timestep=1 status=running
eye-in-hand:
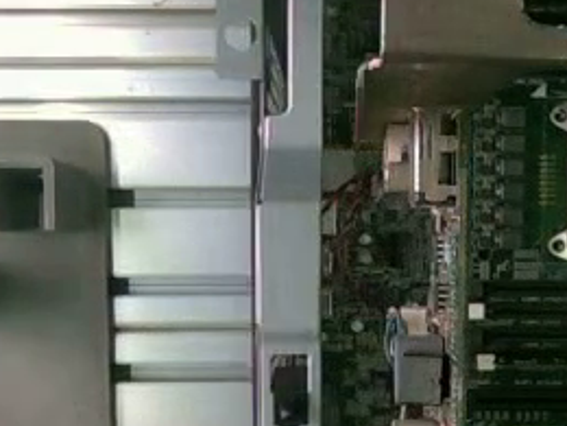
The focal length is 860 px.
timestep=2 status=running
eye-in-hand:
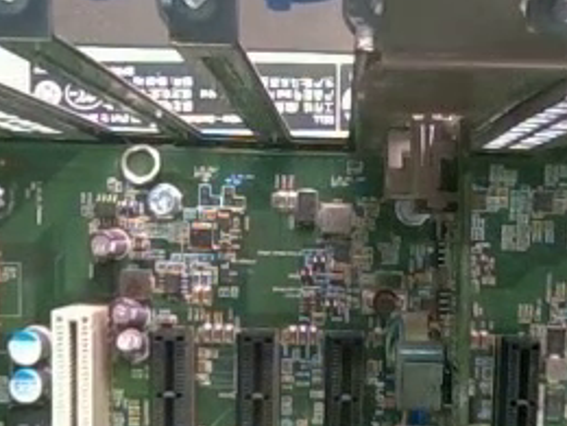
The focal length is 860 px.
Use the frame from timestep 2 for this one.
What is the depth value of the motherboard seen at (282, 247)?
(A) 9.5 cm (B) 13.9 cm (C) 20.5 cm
(C)

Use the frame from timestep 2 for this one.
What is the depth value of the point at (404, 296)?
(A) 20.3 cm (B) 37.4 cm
(A)

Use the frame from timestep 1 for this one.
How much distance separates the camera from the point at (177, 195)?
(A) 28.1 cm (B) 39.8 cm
(B)

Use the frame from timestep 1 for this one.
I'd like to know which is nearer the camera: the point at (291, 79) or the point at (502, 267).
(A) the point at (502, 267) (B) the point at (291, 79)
(B)

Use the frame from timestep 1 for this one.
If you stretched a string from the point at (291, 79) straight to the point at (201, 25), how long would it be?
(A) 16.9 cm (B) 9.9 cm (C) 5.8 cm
(A)

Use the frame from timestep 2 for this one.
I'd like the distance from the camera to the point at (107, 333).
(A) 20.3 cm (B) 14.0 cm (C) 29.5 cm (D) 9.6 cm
(A)

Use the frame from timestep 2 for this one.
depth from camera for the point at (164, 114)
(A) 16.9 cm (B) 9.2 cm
(A)

